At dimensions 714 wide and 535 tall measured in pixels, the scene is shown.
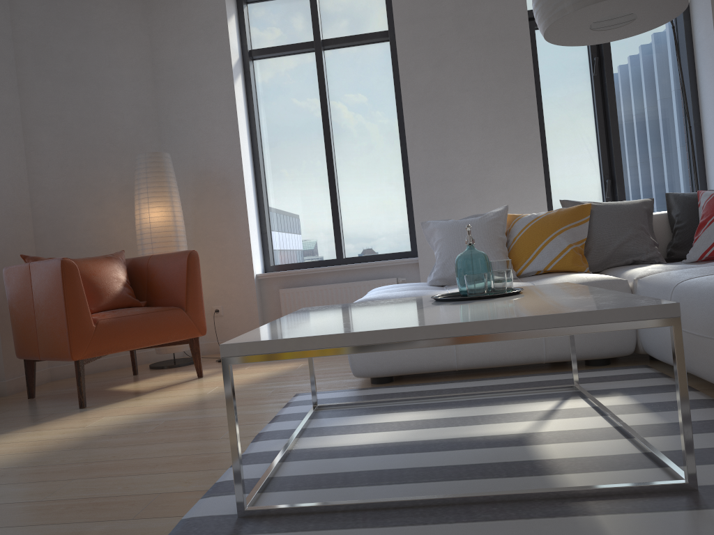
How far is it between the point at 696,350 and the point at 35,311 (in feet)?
10.6

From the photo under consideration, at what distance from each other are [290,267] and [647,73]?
10.9 ft

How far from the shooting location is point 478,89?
185 inches

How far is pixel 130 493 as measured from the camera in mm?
1831

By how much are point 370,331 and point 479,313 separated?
1.04ft

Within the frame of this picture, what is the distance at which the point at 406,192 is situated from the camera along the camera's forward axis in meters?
5.10

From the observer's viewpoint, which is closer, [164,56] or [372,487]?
[372,487]

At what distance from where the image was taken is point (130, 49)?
4.85 m

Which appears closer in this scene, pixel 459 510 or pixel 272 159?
pixel 459 510

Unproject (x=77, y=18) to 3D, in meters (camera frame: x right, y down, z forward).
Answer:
(-2.09, -1.86, 4.61)

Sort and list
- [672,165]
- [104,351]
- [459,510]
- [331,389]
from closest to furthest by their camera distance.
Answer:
1. [459,510]
2. [331,389]
3. [104,351]
4. [672,165]

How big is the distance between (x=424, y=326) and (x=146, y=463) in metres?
1.22

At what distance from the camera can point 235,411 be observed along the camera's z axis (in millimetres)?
1534

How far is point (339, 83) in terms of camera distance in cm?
526

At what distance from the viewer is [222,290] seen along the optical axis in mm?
4928

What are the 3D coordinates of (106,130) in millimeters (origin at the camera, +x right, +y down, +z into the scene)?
(-1903, -1040, 4695)

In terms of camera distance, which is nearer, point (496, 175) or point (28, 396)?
point (28, 396)

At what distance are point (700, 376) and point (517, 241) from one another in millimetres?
1448

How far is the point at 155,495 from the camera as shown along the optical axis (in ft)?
5.87

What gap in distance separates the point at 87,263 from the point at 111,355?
1163 millimetres

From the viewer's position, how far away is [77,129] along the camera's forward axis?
15.0ft

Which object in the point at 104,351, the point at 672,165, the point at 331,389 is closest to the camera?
the point at 331,389

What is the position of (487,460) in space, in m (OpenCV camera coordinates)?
(0.37, 0.55, 1.76)
